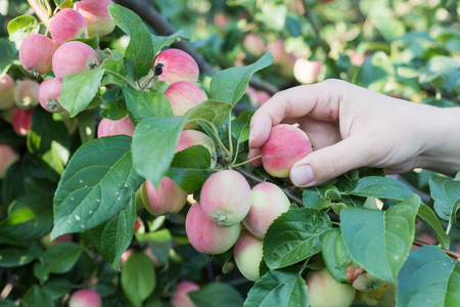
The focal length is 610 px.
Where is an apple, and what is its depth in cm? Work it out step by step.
Location: (209, 232)
Opposite edges: (185, 218), (232, 246)
Apparent size = sqrt((232 - 185)**2 + (246 - 218)**2) = 55 px
Physical size ~ 4.3 cm
Depth = focal length * physical size / apparent size = 610 * 4.3 / 55 = 47.7 cm
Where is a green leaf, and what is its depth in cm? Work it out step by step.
Location: (95, 185)
Opposite edges: (53, 237), (130, 137)
Apparent size = sqrt((130 - 53)**2 + (237 - 137)**2) = 126 px
Physical size ~ 9.2 cm
Depth = focal length * physical size / apparent size = 610 * 9.2 / 126 = 44.5 cm
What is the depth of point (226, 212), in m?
0.445
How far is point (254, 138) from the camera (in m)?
0.495
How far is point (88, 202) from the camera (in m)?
0.439
